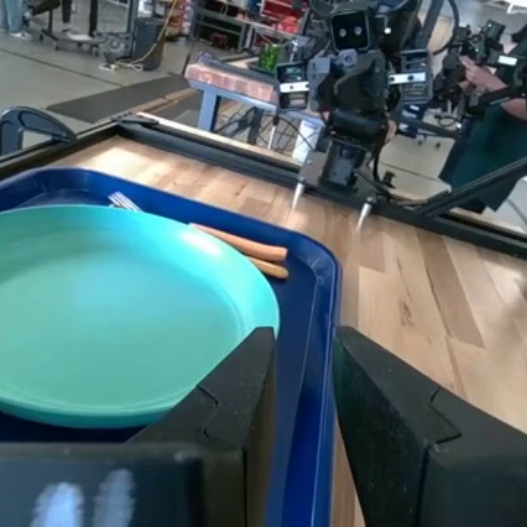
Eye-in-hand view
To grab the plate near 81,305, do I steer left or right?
Left for the plate near 81,305.
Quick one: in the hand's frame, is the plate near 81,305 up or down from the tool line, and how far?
Move 3.7 in down.
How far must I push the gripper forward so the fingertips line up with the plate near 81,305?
Close to 9.1 in.
